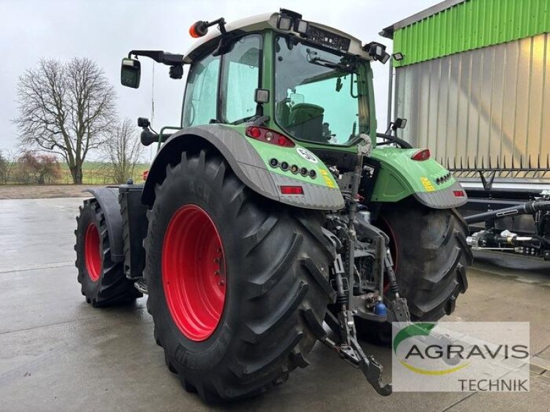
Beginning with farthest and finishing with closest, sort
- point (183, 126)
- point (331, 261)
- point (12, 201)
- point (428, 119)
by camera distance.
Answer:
point (12, 201)
point (428, 119)
point (183, 126)
point (331, 261)

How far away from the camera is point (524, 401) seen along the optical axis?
2.54 metres

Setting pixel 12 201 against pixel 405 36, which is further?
pixel 12 201

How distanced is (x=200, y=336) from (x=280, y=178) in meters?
1.10

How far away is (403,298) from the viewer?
8.95ft

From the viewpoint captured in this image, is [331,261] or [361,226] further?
[361,226]

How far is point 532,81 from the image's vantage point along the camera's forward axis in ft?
17.9

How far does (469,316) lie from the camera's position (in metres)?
4.13

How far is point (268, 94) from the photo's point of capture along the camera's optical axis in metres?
2.72

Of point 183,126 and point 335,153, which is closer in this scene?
point 335,153

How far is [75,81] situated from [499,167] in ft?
98.5

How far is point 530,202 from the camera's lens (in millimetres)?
5234

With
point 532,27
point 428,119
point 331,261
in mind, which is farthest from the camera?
point 428,119

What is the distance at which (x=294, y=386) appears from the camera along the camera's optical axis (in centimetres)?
270

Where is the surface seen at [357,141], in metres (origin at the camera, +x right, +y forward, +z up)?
(0.62, 3.29, 0.49)

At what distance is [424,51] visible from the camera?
6723mm

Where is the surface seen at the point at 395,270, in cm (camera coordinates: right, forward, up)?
(86, 312, -46)

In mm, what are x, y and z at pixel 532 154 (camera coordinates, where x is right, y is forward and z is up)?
(3203, 5461, 637)

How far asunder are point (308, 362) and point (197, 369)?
2.10 ft

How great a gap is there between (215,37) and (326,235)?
185cm

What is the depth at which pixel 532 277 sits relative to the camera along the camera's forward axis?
579 cm

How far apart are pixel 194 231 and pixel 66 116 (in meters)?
29.9

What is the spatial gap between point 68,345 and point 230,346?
185 cm
